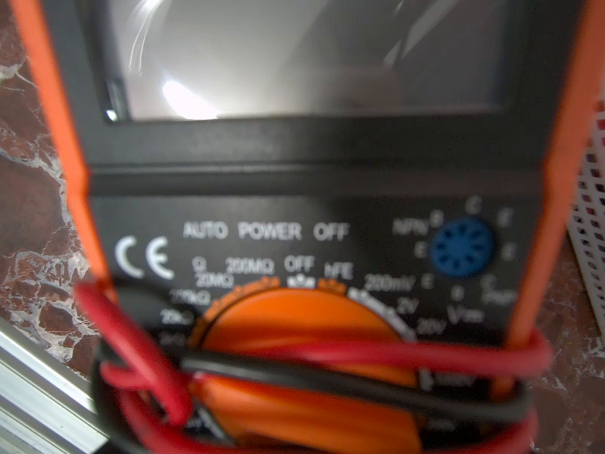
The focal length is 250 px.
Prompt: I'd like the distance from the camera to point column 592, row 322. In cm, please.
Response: Estimated at 24.0 centimetres.

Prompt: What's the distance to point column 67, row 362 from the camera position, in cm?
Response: The depth is 20.3 centimetres.

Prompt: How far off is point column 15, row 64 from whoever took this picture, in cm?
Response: I'd say 17.2 centimetres.

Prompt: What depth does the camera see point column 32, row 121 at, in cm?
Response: Approximately 17.7 centimetres.

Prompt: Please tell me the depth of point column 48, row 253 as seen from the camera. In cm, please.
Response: Maybe 19.0 centimetres.

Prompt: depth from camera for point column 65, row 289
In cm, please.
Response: Point column 65, row 289 sits about 19.5 centimetres away.

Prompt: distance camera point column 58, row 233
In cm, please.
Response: Somewhere near 18.9 centimetres.

